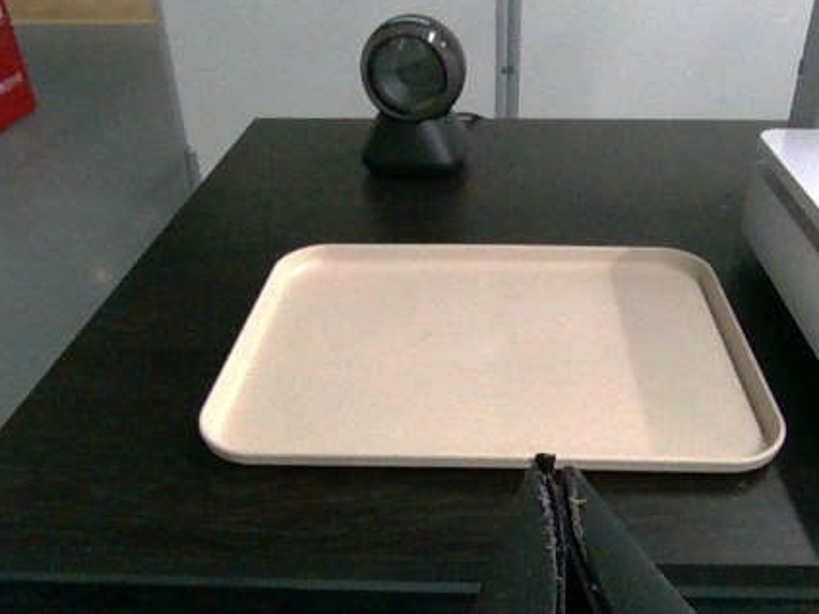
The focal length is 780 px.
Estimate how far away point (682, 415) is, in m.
0.42
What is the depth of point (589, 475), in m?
0.39
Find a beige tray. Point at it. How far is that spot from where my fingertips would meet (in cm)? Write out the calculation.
Where the fingertips would meet: at (546, 494), depth ≈ 10.0 cm
Beige tray: at (603, 357), depth ≈ 46.6 cm
Ahead = object depth − fingertip depth = 46.6 − 10.0 = 36.6 cm
Right of the fingertips ≈ 6.5 cm
Down from the fingertips ≈ 0.1 cm
Straight-line distance = √(ahead² + right² + down²) = √(36.6² + 6.5² + 0.1²) = 37.2 cm
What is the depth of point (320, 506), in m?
0.37
